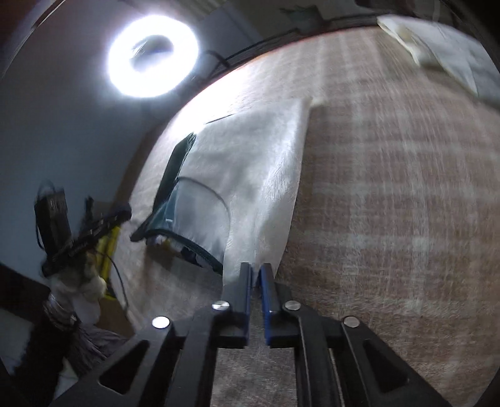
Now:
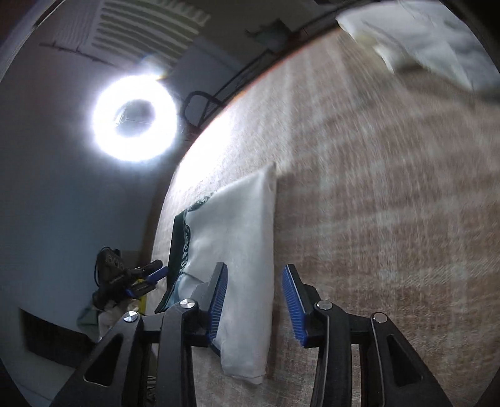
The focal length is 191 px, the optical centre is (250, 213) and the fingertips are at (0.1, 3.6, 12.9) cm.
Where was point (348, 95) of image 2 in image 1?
[379, 69]
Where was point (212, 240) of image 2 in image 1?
[226, 147]
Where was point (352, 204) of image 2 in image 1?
[381, 132]
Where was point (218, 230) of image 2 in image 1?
[236, 139]
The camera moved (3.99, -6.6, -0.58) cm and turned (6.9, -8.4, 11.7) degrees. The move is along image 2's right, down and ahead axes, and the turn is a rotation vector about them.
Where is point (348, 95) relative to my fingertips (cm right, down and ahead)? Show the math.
In image 1: (379, 69)
Lens distortion: too large to triangulate
Depth by eye ≈ 13.5 cm
Right of the camera ≈ 9.2 cm
Down from the camera ≈ -10.9 cm
Offset = (right, down, depth) - fingertips = (9.2, -10.9, 13.5) - (0.1, 3.6, 12.9) = (9.1, -14.5, 0.6) cm
If I closed now, would that point be between the fingertips? no
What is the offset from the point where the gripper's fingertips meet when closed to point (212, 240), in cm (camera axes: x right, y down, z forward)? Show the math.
In image 1: (226, 147)
Lens distortion: small
With the camera's turn undone = (226, 147) rotated by (-6.9, 8.4, -11.7) degrees = (244, 175)
Parallax in y = 175 - 240 = -65 px
Pixels from centre = 175 - 213 = -38 px
Depth = (focal length · move down - pixels from centre · move ahead) / parallax = (191 · (-6.6) - (-38) · (-0.58)) / (-65) = (-1260.6 - 22.04) / (-65) = -1282.64 / (-65) = 19.7 cm
Right of the camera = (x - centre x) · depth / focal length = (212 - 250) · 19.7 / 191 = -3.9 cm
Down from the camera = (y - centre y) · depth / focal length = (240 - 213) · 19.7 / 191 = 2.8 cm
Offset = (right, down, depth) - fingertips = (-3.9, 2.8, 19.7) - (0.1, 3.6, 12.9) = (-4.0, -0.8, 6.8) cm
If I closed now, would that point be between the fingertips? no
